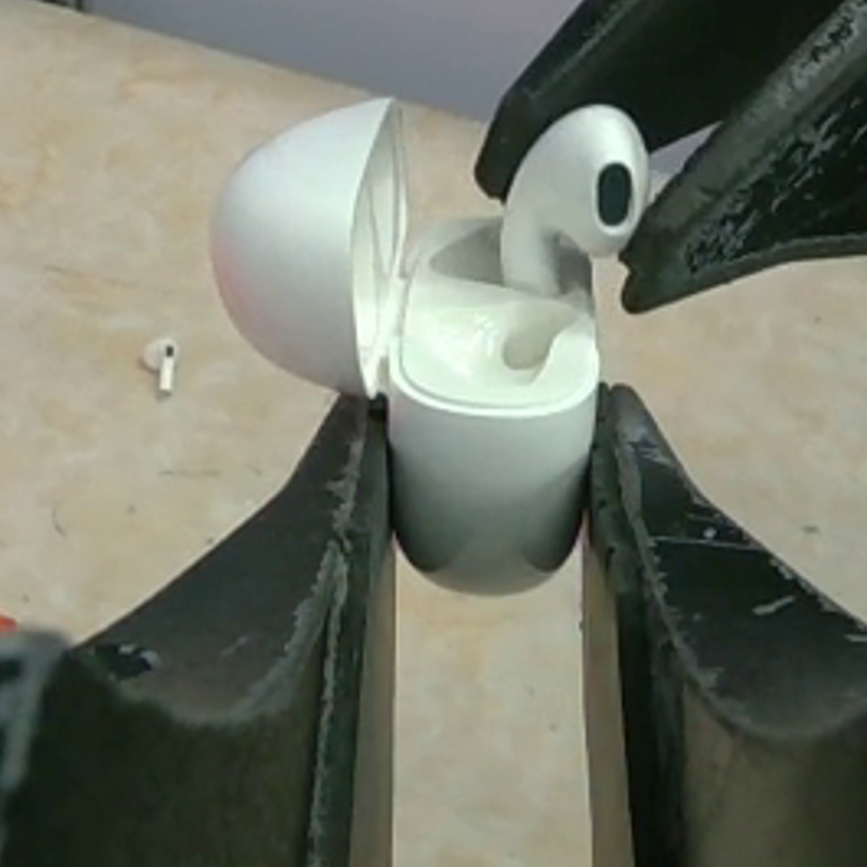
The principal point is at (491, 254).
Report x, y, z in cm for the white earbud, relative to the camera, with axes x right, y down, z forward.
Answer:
(0.8, -0.7, 12.6)
